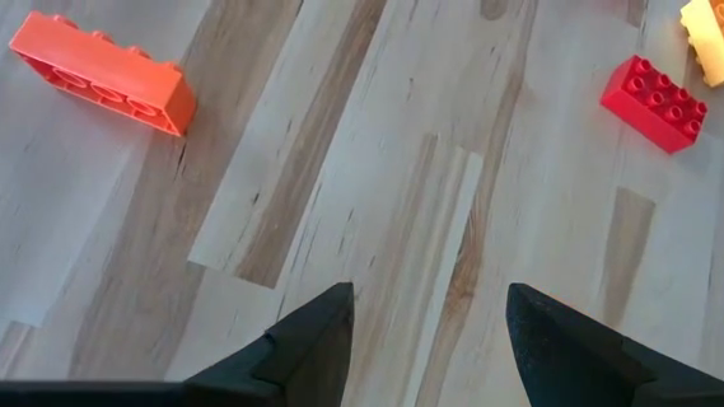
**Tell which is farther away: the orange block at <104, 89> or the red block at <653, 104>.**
red block

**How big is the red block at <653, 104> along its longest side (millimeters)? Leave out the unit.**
67

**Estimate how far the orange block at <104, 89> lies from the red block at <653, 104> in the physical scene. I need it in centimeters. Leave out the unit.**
30.7

